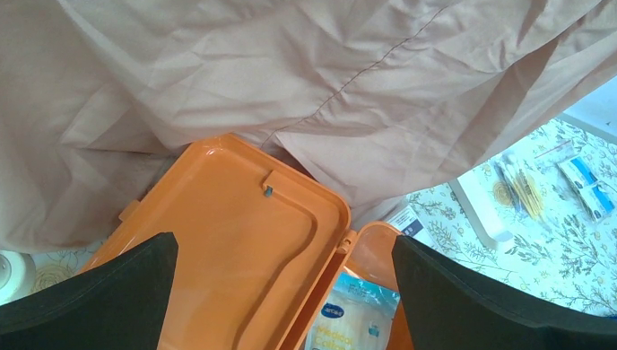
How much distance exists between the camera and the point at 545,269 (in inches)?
20.50

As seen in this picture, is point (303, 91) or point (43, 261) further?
point (43, 261)

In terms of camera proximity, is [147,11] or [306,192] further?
[306,192]

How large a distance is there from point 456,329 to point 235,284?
237 millimetres

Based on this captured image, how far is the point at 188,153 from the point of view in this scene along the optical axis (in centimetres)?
33.7

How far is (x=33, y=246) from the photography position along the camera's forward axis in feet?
0.980

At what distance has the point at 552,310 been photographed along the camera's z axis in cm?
7.8

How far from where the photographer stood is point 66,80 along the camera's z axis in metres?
0.275

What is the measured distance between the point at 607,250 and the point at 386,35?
1.815ft

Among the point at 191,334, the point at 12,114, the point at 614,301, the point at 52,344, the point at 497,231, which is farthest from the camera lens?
the point at 614,301

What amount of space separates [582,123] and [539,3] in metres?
0.558

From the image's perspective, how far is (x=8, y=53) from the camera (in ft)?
0.719

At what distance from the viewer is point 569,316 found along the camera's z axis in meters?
0.074

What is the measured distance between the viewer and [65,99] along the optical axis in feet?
0.949

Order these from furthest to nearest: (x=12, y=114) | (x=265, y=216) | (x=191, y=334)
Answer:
(x=265, y=216)
(x=191, y=334)
(x=12, y=114)

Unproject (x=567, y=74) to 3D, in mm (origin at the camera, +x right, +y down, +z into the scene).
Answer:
(181, -70, 279)

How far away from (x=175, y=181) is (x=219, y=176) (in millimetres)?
39

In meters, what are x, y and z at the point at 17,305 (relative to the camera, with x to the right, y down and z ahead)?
(-0.060, 0.027, 0.075)

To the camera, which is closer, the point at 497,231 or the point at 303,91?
the point at 303,91

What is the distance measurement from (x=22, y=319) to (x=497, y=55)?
0.260 metres

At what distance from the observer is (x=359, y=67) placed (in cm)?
24.9

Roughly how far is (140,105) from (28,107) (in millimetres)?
93

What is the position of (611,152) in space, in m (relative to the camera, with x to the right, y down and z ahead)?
(0.498, -0.037, 0.653)
